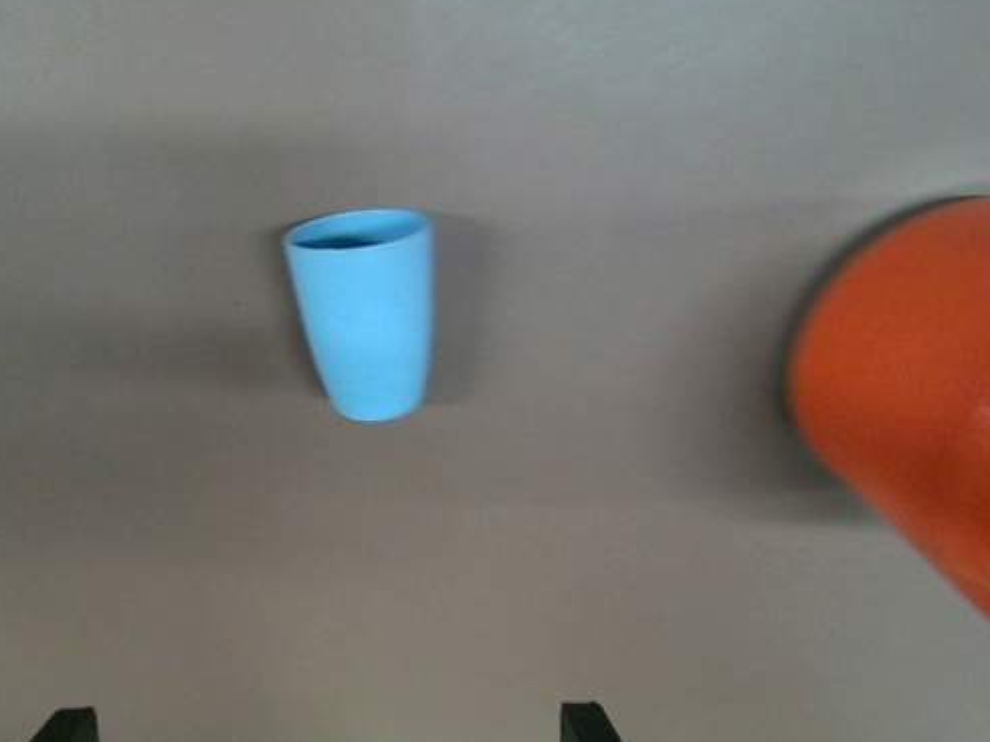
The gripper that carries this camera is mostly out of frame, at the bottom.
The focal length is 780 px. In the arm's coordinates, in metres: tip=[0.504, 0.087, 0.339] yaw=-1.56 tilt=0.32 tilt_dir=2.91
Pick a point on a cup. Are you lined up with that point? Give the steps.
Cup: pixel (364, 314)
Going straight down, the gripper lands at: (397, 328)
Error right in the image ≈ -0.018 m
Error up in the image ≈ 0.008 m
Image right, in the arm's axes = (cos(yaw), sin(yaw)) = (cos(-1.56), sin(-1.56)) = (0.011, -1.000)
Image up, in the arm's axes = (-sin(yaw), cos(yaw)) = (1.000, 0.011)
Move = error right × image right + error up × image up = -0.018 × (0.011, -1.000) + 0.008 × (1.000, 0.011) = (0.008, 0.018) m
New position = tip + move = (0.504, 0.087) + (0.008, 0.018) = (0.512, 0.105) m
Length of the move = √(0.008² + 0.018²) = 0.01970 m
Lined up (within 0.02 m)? 0.01970 < 0.02, so yes
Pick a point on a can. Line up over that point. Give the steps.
Can: pixel (924, 399)
Going straight down, the gripper lands at: (397, 328)
Error right in the image ≈ 0.241 m
Error up in the image ≈ -0.011 m
Image right, in the arm's axes = (cos(yaw), sin(yaw)) = (cos(-1.56), sin(-1.56)) = (0.011, -1.000)
Image up, in the arm's axes = (-sin(yaw), cos(yaw)) = (1.000, 0.011)
Move = error right × image right + error up × image up = 0.241 × (0.011, -1.000) + (-0.011) × (1.000, 0.011) = (-0.008, -0.241) m
New position = tip + move = (0.504, 0.087) + (-0.008, -0.241) = (0.496, -0.154) m
Length of the move = √((-0.008)² + (-0.241)²) = 0.241 m
Lined up already (within 0.02 m)? 0.241 ≥ 0.02, so no
